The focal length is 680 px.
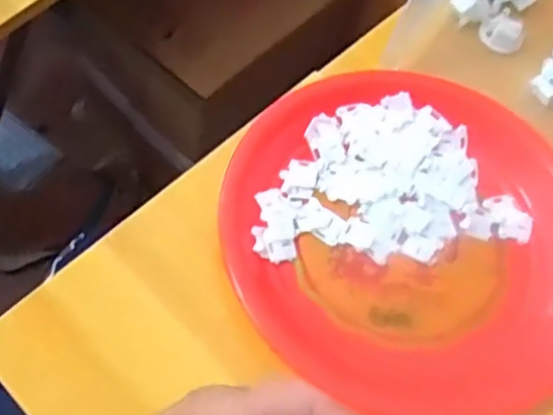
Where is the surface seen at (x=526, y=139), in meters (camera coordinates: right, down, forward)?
(0.168, -0.046, 0.483)

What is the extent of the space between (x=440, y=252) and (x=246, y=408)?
0.697ft

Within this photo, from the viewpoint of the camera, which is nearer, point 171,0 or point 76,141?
point 171,0

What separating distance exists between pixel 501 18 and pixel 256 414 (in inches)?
14.91

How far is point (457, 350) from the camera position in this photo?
1.363ft

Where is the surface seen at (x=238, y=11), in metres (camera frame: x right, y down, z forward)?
(-0.044, -0.225, 0.782)

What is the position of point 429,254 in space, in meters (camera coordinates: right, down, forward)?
(0.095, 0.030, 0.441)

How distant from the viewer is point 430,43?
53.0 centimetres

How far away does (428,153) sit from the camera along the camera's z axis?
0.473 m

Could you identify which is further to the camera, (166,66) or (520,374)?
(166,66)

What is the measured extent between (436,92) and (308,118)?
92 mm

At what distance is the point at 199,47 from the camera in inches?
29.38

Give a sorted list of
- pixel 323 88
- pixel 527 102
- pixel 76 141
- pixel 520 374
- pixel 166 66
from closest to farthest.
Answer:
pixel 520 374 → pixel 323 88 → pixel 527 102 → pixel 166 66 → pixel 76 141

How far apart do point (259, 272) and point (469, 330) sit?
0.425 feet

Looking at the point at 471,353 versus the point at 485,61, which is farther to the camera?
the point at 485,61

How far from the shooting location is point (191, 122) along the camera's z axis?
754 millimetres

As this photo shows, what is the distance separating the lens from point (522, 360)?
1.351ft

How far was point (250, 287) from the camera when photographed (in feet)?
1.339

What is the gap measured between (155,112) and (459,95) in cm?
41.8

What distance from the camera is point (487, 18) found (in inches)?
20.80

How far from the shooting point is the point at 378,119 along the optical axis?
0.472 meters

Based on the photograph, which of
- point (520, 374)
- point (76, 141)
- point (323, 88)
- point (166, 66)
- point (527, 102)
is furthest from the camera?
point (76, 141)

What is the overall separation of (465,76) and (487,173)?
9.0 cm
